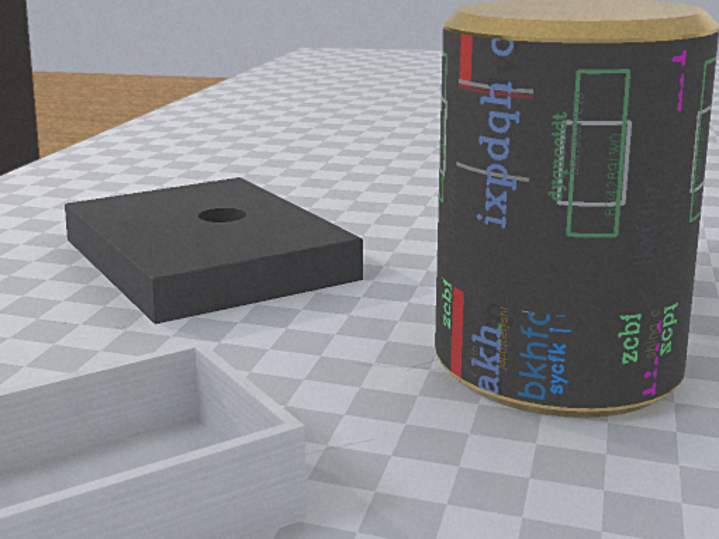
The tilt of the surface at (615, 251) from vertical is 0°.
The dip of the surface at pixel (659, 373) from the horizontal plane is 90°.
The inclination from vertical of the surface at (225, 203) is 88°.
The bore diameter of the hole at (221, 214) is 20 mm.
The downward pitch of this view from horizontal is 20°.
